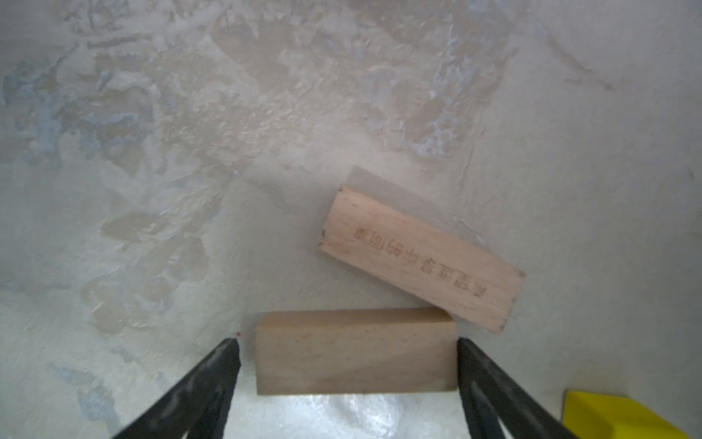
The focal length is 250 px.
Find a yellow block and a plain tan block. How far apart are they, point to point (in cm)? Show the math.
Yellow block: at (598, 416), depth ≈ 9.2 cm
Plain tan block: at (364, 351), depth ≈ 9.3 cm
Gap across the image ≈ 9.0 cm
Depth gap = 9.3 - 9.2 = 0.1 cm
Straight-line distance = sqrt(gap across the image^2 + depth gap^2) = sqrt(9.0^2 + 0.1^2) = 9.0 cm
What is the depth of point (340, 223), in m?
0.092
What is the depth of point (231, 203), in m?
0.107
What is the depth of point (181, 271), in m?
0.107
